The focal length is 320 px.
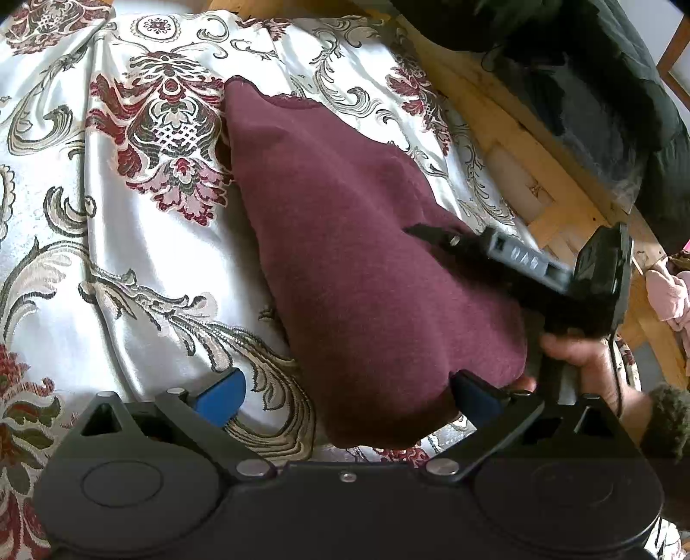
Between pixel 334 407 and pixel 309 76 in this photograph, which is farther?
pixel 309 76

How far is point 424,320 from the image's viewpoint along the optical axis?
0.149 m

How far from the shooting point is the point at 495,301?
219 millimetres

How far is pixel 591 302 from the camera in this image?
0.624 feet

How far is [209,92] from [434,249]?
21.6 cm

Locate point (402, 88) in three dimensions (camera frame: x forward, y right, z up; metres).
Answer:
(0.364, 0.073, 0.282)

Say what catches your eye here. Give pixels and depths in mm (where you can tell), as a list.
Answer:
- pink cloth (668, 293)
- maroon garment (353, 267): 152 mm
- dark coat (603, 86)
- floral satin bedspread (142, 241): 142 mm

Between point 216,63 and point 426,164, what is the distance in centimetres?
27.3

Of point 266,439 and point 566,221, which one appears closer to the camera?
point 266,439

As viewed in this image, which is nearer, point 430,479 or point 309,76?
point 430,479

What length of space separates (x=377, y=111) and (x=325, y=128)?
0.141 metres

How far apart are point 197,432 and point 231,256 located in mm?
121

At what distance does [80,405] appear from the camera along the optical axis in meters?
0.093

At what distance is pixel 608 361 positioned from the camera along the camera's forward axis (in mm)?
187

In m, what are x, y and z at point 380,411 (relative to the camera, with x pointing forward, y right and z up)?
(0.134, 0.014, -0.049)

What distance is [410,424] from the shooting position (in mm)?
133

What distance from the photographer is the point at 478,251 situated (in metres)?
0.207

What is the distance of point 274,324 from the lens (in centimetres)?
17.1
